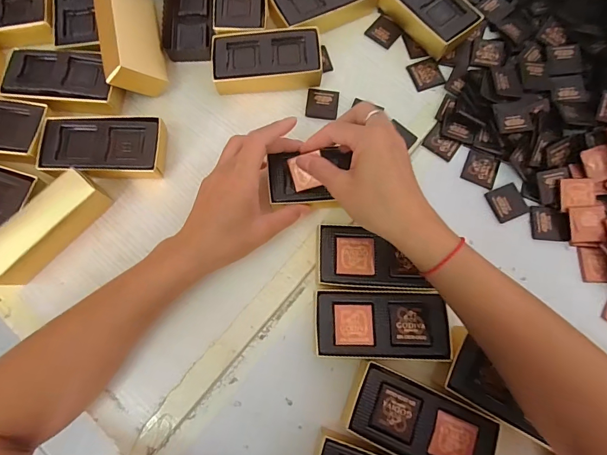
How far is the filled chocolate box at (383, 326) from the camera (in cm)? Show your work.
Edge pixels: (316, 323), (449, 327)
Physical span ≈ 11.9 cm
Span in pixels = √((449 − 316)² + (327 − 323)²) = 133 px
Focal length ≈ 380 px
Distance from the camera = focal length × physical span / span in pixels = 380 × 11.9 / 133 = 34.0 cm
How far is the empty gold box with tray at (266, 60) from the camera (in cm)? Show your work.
Edge pixels: (212, 66), (321, 58)
Physical span ≈ 11.8 cm
Span in pixels = √((321 − 212)² + (66 − 58)²) = 109 px
Distance from the camera = focal length × physical span / span in pixels = 380 × 11.8 / 109 = 41.1 cm
